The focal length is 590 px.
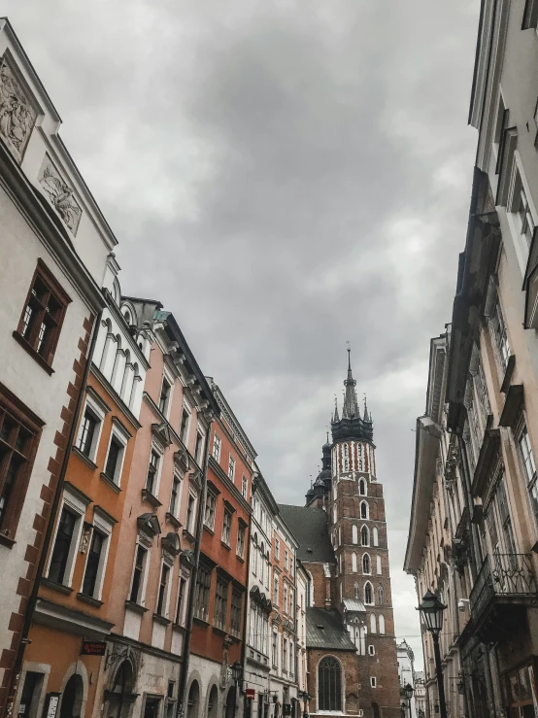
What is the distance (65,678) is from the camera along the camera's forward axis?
13.3m

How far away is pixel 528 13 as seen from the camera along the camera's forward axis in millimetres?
9086

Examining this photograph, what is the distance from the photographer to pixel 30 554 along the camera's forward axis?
12.0 m

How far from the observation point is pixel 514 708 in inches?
554

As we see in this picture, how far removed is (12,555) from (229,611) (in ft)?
58.4

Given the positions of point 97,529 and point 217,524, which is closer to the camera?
point 97,529

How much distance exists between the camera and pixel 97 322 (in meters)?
16.0

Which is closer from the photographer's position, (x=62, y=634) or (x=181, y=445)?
(x=62, y=634)

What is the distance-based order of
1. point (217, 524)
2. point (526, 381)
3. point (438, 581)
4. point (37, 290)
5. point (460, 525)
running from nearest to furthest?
point (526, 381)
point (37, 290)
point (460, 525)
point (217, 524)
point (438, 581)

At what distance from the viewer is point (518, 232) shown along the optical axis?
11.5m

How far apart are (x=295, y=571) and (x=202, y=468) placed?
25.9 meters

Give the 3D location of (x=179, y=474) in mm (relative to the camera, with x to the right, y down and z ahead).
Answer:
(-3368, 4333, 21969)

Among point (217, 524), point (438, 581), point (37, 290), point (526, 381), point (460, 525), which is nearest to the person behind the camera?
point (526, 381)

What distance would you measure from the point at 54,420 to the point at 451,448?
15.8 meters

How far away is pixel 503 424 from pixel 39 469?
10210 millimetres

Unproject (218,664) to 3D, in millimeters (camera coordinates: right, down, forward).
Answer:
(-2148, 12849, 24688)

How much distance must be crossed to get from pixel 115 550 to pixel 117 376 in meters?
4.92

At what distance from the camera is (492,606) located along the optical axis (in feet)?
40.5

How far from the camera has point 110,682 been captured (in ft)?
49.7

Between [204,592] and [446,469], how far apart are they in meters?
11.3

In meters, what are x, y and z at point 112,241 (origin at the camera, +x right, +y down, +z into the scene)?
(-4.56, -3.41, 17.02)

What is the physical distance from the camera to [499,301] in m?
13.8

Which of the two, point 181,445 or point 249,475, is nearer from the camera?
point 181,445
